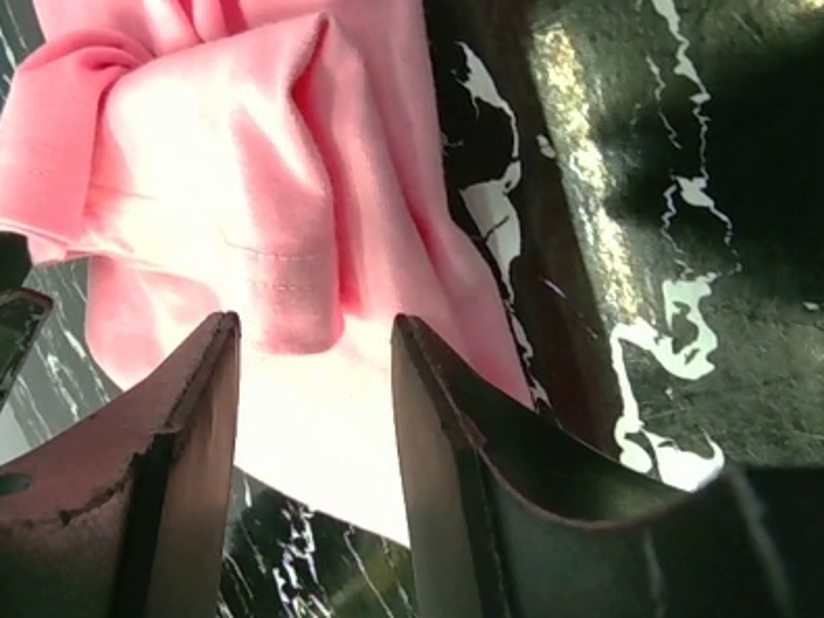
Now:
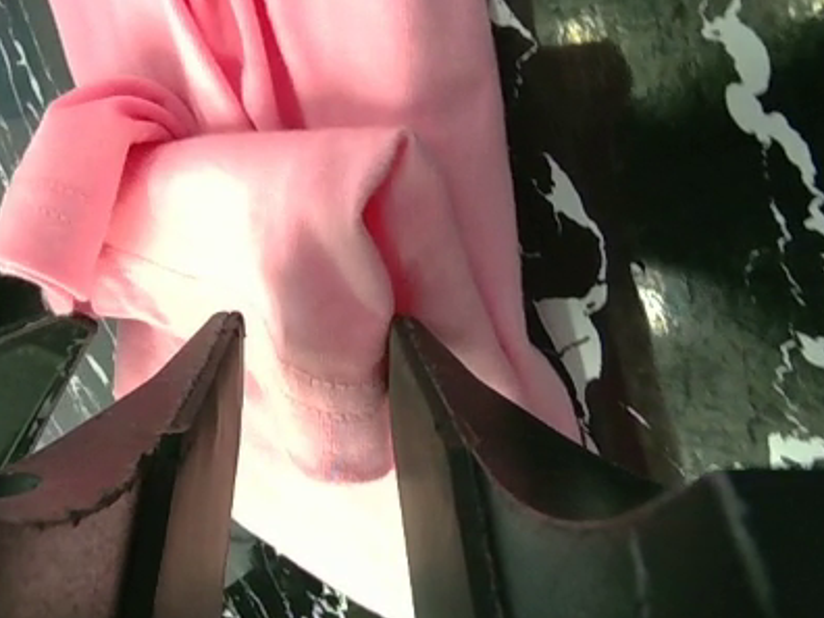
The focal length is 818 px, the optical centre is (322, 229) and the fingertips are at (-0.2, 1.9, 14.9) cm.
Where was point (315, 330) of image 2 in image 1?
[259, 210]
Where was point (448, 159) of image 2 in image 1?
[371, 46]
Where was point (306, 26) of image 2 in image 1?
out of view
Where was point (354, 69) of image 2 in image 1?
out of view
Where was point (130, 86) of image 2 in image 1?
[95, 36]
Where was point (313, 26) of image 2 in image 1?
out of view
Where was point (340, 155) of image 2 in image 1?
[271, 42]
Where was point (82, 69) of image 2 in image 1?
[52, 27]
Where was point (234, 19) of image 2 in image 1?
out of view
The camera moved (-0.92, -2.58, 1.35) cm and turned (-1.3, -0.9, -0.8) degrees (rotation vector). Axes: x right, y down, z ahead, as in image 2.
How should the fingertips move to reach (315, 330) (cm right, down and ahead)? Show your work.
Match in image 1: (259, 210)
Lens distortion: small
Without the rotation = (259, 210) rotated by (1.3, 0.9, 0.8) degrees = (272, 191)
Parallax in y = 191 - 330 = -139 px
Pixels from centre = 191 - 229 = -38 px
Depth = (focal length × move down - pixels from centre × move ahead) / parallax = (818 × (-2.58) - (-38) × 1.35) / (-139) = (-2110.44 - (-51.3)) / (-139) = -2059.14 / (-139) = 14.8 cm
Right of the camera = (x - centre x) × depth / focal length = (315 - 322) × 14.8 / 818 = -0.1 cm
Down from the camera = (y - centre y) × depth / focal length = (330 - 229) × 14.8 / 818 = 1.8 cm
Offset = (right, down, depth) - fingertips = (-0.1, 1.8, 14.8) - (-0.2, 1.9, 14.9) = (0.1, -0.1, -0.1) cm
Would closing now pinch that exact spot? yes
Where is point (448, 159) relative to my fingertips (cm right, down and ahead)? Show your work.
Match in image 1: (371, 46)
Lens distortion: small
Without the rotation = (371, 46) rotated by (1.3, 0.9, 0.8) degrees = (387, 27)
Parallax in y = 27 - 159 = -132 px
Pixels from centre = 27 - 229 = -202 px
Depth = (focal length × move down - pixels from centre × move ahead) / parallax = (818 × (-2.58) - (-202) × 1.35) / (-132) = (-2110.44 - (-272.7)) / (-132) = -1837.74 / (-132) = 13.9 cm
Right of the camera = (x - centre x) × depth / focal length = (448 - 322) × 13.9 / 818 = 2.1 cm
Down from the camera = (y - centre y) × depth / focal length = (159 - 229) × 13.9 / 818 = -1.2 cm
Offset = (right, down, depth) - fingertips = (2.1, -1.2, 13.9) - (-0.2, 1.9, 14.9) = (2.3, -3.1, -1.0) cm
Would closing now pinch that exact spot? no
